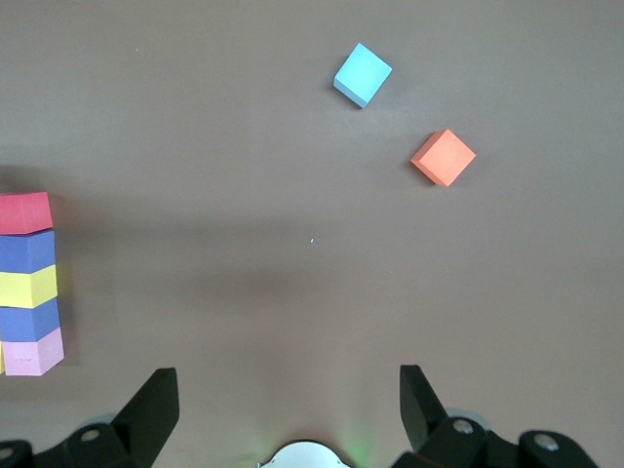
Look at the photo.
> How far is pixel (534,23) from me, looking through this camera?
approximately 56.9 cm
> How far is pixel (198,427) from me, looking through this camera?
approximately 72.4 cm
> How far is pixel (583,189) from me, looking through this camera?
approximately 61.5 cm
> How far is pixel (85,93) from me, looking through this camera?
approximately 60.8 cm
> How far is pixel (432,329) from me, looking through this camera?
approximately 67.0 cm
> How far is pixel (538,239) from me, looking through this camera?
approximately 63.4 cm
